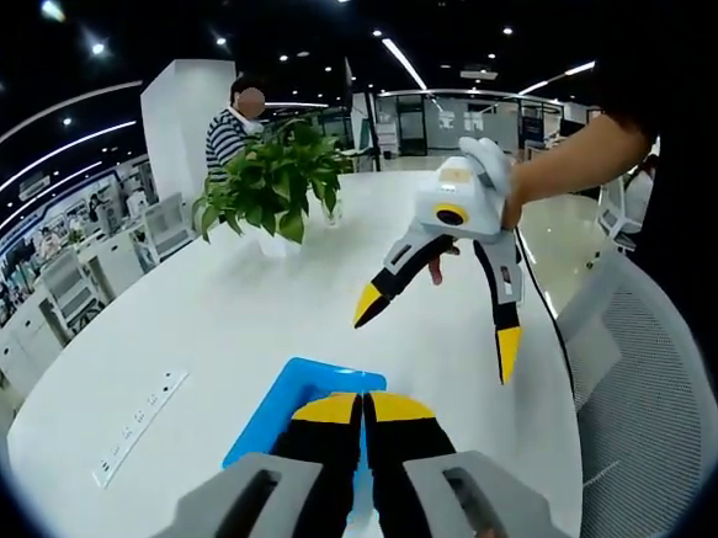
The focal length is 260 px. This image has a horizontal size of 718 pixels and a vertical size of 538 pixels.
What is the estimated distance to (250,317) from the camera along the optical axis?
0.466 m

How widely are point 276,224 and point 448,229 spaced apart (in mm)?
437

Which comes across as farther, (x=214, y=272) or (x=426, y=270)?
(x=214, y=272)

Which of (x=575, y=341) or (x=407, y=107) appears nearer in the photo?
(x=575, y=341)

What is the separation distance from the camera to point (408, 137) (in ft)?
18.675

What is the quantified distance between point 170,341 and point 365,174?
151.8cm

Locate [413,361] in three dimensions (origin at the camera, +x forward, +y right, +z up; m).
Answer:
(0.337, 0.074, -0.126)

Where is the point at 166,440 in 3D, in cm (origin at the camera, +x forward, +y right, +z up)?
(22.8, -27.0, -23.6)

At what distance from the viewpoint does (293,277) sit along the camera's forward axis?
0.576 meters

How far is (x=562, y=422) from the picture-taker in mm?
199

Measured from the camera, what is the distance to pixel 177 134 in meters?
2.164

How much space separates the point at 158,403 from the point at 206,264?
51.7cm

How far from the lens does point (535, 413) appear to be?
22.5 cm

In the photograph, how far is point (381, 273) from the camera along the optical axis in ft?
0.877

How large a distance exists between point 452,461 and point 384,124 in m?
6.680

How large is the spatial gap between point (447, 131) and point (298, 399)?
647.7cm

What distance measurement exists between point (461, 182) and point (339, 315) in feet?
1.055

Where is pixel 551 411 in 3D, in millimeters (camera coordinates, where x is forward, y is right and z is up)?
(217, 235, -173)

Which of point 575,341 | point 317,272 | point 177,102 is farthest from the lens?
point 177,102

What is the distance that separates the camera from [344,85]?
1.499m

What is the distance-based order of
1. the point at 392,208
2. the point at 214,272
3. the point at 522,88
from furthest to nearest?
1. the point at 522,88
2. the point at 392,208
3. the point at 214,272

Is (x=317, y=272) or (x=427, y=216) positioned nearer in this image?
(x=427, y=216)

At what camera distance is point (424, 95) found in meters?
5.037
